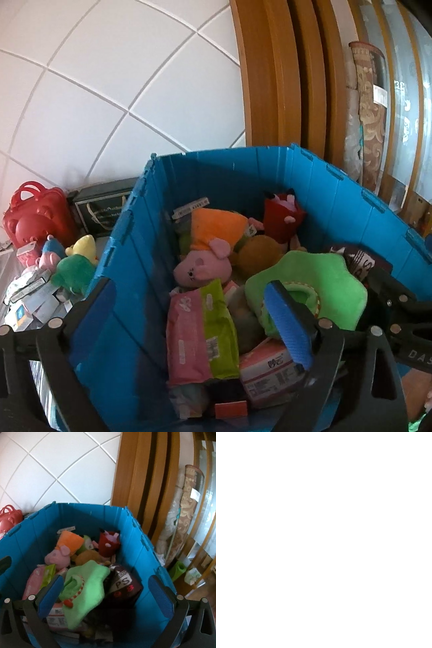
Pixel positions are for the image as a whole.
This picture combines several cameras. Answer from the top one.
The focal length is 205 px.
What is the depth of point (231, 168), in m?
0.529
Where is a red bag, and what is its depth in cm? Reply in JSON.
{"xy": [36, 216], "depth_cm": 58.2}
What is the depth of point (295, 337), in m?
0.070
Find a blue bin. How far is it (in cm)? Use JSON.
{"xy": [338, 199], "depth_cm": 31.4}
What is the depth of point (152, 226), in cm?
34.2
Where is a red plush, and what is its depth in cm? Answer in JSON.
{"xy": [282, 216], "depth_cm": 44.4}
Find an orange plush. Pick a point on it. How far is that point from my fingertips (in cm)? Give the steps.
Where the fingertips would meet: pixel (188, 278), depth ≈ 13.1 cm
Orange plush: pixel (216, 229), depth ≈ 42.5 cm
Ahead = object depth - fingertip depth = 42.5 - 13.1 = 29.4 cm
Right of the fingertips ≈ 5.9 cm
Down from the fingertips ≈ -2.6 cm
Distance = √(ahead² + right² + down²) = √(29.4² + 5.9² + (-2.6)²) = 30.1 cm
